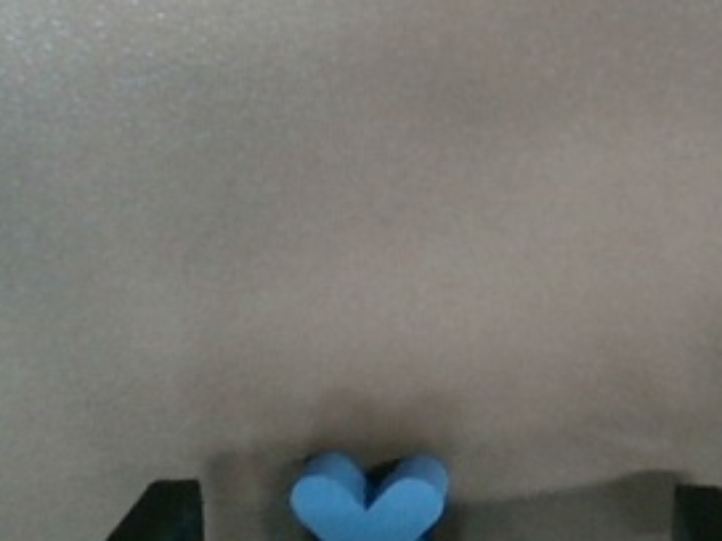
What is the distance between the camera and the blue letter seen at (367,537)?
Estimated at 156 mm.
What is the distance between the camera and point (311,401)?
Estimated at 159 mm.
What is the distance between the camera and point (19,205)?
Estimated at 158 mm.
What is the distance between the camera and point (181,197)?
Estimated at 153 mm.
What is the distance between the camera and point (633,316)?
Estimated at 147 mm.
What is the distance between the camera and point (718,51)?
Estimated at 134 mm.
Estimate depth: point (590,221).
Depth: 144 mm.
